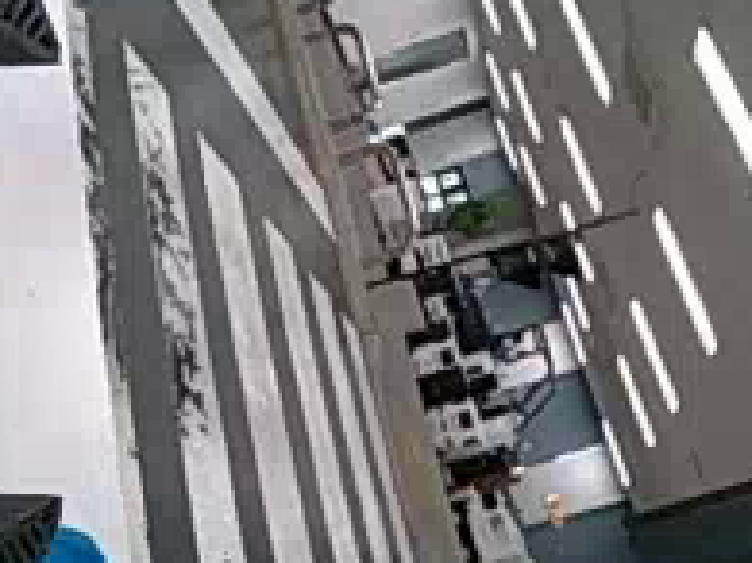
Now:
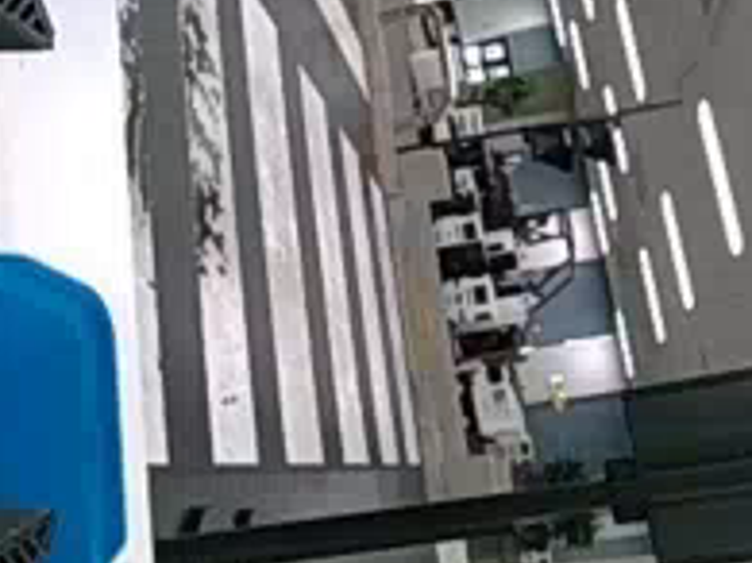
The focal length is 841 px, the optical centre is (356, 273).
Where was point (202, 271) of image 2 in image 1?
[183, 433]
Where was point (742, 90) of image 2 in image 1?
[692, 194]
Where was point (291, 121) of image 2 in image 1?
[260, 270]
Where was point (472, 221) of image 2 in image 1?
[449, 347]
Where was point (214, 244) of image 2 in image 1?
[193, 404]
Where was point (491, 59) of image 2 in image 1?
[449, 187]
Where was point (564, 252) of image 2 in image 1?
[543, 367]
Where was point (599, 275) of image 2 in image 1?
[580, 385]
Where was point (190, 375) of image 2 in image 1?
[179, 544]
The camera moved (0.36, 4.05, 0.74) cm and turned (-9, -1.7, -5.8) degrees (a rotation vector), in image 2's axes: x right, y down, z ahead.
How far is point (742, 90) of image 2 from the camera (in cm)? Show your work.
Same point in image 1: (692, 194)
Lens distortion: small
Without the rotation = (692, 194) rotated by (9, 1.7, 5.8) degrees = (743, 93)
Parallax in y = 93 − 90 = 3 px, too small to triangulate
Estimated depth ≈ 552.4 cm
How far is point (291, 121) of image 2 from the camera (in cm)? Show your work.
Same point in image 1: (260, 270)
Lens distortion: small
Without the rotation = (260, 270) rotated by (9, 1.7, 5.8) degrees = (292, 129)
Parallax in y = 129 − 121 = 8 px, too small to triangulate
Estimated depth ≈ 434.0 cm
